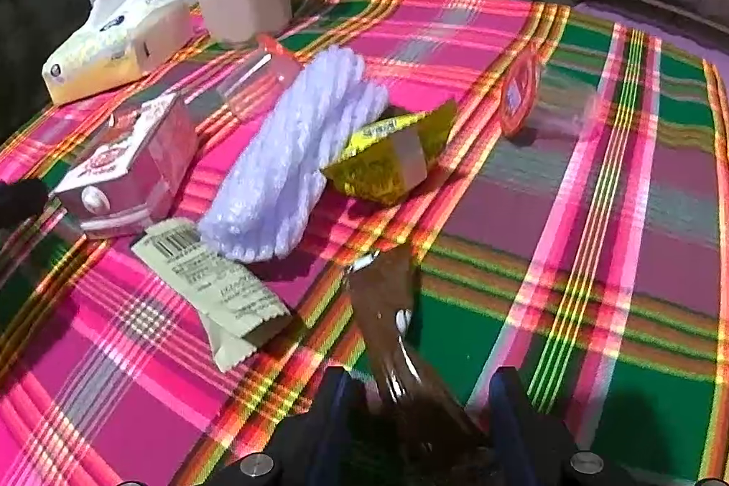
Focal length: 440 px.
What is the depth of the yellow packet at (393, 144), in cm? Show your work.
Physical span ≈ 2.9 cm
Endpoints: (372, 123), (426, 177)
Apparent span = √((426 - 372)² + (177 - 123)²) = 76 px
Distance from the camera = focal length × physical span / apparent span = 440 × 2.9 / 76 = 16.8 cm
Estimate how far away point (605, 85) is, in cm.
23.6
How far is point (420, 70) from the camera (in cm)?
25.3
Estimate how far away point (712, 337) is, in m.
0.130
